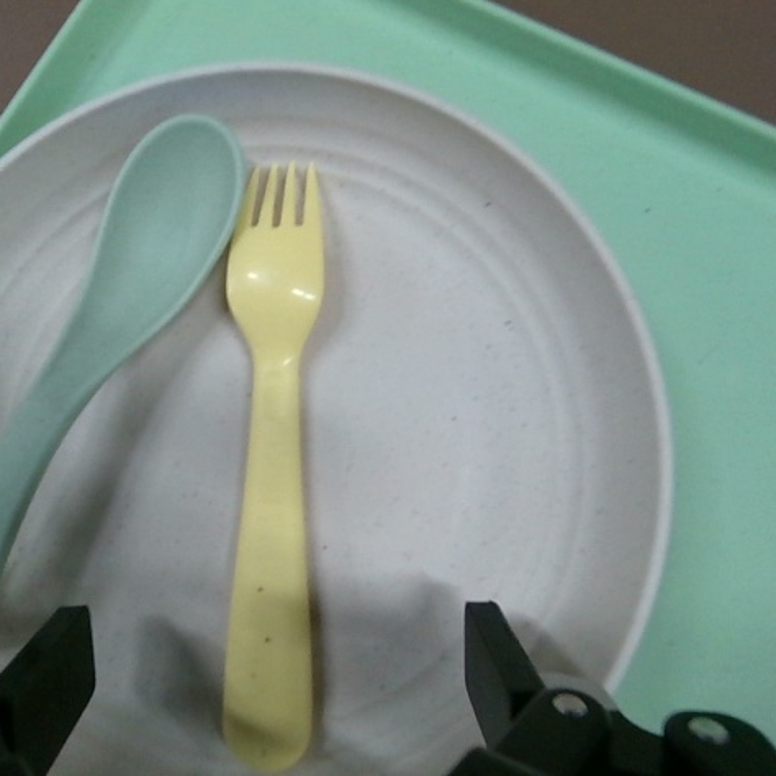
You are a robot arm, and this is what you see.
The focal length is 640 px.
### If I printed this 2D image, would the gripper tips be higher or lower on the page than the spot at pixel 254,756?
higher

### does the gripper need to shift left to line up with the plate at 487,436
no

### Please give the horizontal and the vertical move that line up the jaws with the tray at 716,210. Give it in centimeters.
right by 12.3; up by 10.7

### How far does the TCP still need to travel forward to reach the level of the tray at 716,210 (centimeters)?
2.6

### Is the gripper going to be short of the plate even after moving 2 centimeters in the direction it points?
no

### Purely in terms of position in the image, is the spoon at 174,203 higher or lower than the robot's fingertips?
higher

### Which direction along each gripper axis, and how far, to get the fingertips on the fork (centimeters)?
left by 0.1; up by 9.0; forward by 1.5

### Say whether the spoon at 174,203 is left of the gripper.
yes

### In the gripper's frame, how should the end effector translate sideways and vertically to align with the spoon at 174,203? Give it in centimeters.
left by 2.9; up by 10.7

